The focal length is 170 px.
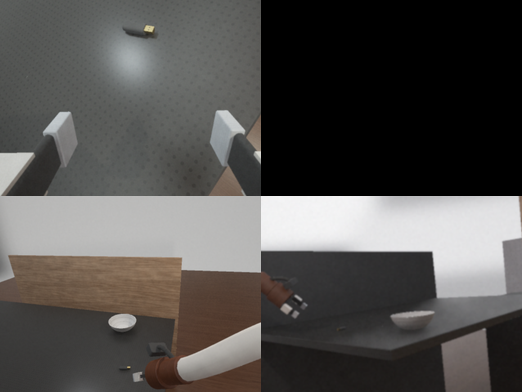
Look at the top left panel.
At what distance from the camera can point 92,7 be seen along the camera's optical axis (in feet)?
0.900

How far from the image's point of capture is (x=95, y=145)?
0.207 m

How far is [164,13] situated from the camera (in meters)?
0.225

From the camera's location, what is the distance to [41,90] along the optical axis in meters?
0.260

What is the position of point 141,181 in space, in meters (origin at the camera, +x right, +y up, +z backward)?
(0.012, -0.085, -0.178)

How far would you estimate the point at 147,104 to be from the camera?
198mm

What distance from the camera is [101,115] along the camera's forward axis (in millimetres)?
215

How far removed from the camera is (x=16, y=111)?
265 millimetres

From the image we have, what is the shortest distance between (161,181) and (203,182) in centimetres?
4.0

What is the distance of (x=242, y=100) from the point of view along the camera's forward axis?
0.541 feet

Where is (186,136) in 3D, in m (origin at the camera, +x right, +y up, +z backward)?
(0.058, -0.039, -0.174)

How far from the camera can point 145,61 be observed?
0.215 metres

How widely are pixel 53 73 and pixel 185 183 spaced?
0.747 ft

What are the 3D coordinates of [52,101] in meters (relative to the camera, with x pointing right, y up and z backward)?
(-0.109, -0.005, -0.247)

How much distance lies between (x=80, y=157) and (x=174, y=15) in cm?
21.4
